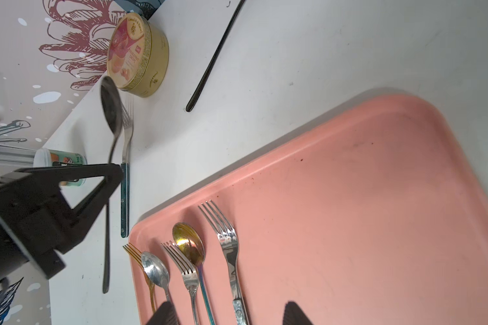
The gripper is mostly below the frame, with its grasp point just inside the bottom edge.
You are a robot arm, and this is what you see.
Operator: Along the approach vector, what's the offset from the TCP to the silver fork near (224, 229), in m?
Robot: 0.145
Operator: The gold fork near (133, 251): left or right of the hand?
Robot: left
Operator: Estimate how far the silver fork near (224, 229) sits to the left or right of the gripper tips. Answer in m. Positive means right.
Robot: -0.006
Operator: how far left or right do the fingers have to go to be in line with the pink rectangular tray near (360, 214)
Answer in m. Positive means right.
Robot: +0.107
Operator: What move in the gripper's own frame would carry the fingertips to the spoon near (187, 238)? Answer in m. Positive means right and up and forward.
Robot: [-0.049, -0.076, +0.143]
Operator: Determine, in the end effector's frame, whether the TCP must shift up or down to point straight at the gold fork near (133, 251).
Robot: down
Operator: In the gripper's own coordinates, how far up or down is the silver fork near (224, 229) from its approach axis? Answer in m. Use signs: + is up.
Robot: -0.064
